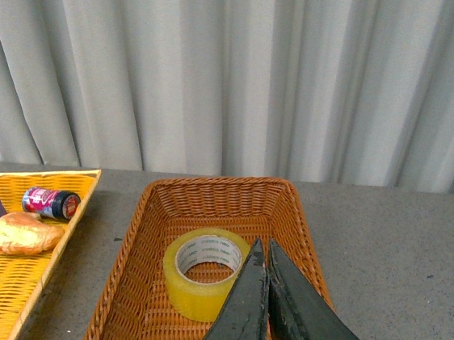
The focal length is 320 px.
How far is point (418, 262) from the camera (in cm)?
47.9
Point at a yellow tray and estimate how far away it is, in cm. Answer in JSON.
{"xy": [7, 283], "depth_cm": 41.7}
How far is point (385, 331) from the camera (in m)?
0.380
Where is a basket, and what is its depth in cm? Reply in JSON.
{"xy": [135, 327], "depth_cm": 35.8}
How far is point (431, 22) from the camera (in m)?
0.501
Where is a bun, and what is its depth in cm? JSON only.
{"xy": [18, 232], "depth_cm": 43.9}
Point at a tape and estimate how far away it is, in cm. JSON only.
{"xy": [199, 301], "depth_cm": 34.7}
